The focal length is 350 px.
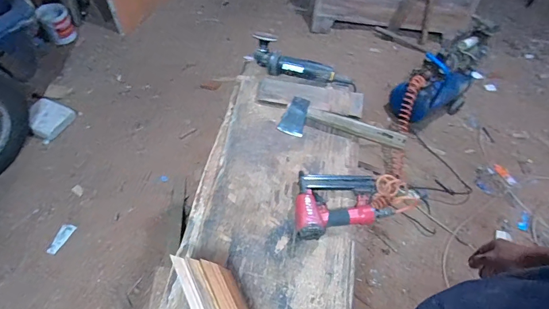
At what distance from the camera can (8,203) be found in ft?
5.706

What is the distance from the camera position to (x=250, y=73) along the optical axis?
1160 mm

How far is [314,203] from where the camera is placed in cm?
85.3

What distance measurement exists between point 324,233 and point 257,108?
0.432m

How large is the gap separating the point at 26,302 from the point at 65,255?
22.5 cm

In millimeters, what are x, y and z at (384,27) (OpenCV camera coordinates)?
(834, -960, 2668)

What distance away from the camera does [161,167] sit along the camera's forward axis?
2037mm

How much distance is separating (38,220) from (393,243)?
5.506 ft

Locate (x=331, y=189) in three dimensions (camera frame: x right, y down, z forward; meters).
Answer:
(0.147, 0.092, 0.914)

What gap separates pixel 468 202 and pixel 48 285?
2.032 metres

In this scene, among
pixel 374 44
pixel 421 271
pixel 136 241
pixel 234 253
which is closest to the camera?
pixel 234 253

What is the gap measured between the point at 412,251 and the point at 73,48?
2530mm

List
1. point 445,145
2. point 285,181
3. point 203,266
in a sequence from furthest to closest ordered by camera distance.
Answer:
point 445,145, point 285,181, point 203,266

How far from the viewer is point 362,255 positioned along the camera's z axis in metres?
1.516

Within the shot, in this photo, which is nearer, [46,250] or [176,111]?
[46,250]

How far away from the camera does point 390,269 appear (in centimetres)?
151.0

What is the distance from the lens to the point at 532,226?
176.5 centimetres

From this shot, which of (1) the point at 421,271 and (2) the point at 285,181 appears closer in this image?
(2) the point at 285,181

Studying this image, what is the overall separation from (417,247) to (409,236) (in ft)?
0.189

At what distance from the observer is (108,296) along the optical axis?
1564mm

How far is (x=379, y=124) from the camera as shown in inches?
83.94

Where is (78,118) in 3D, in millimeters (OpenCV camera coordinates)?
(-1165, -213, 2090)

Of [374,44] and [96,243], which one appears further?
[374,44]
